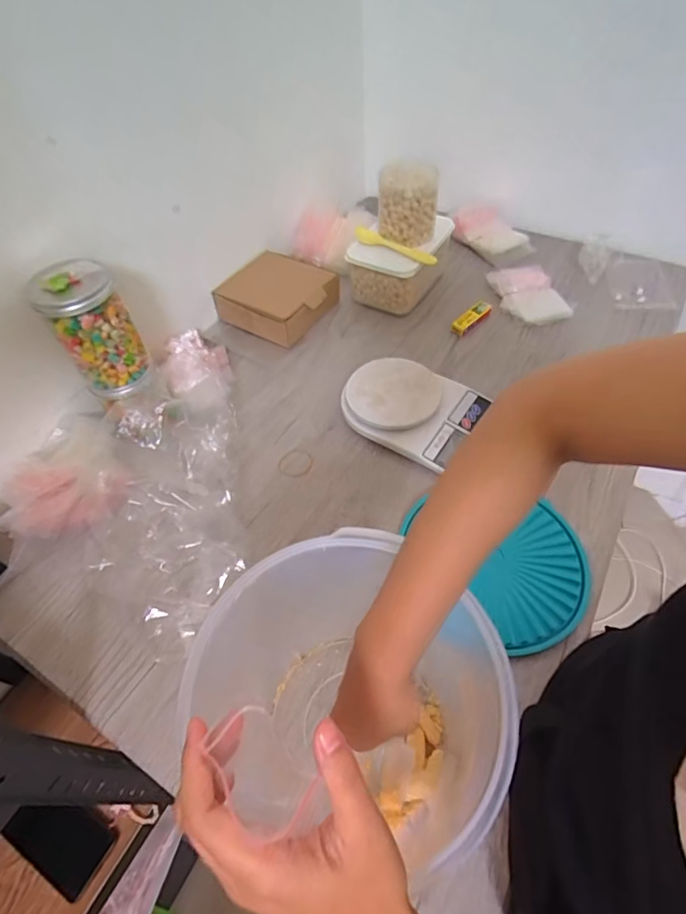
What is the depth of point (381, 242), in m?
0.761
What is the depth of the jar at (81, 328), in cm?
57.7
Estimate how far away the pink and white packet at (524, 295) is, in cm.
81.8
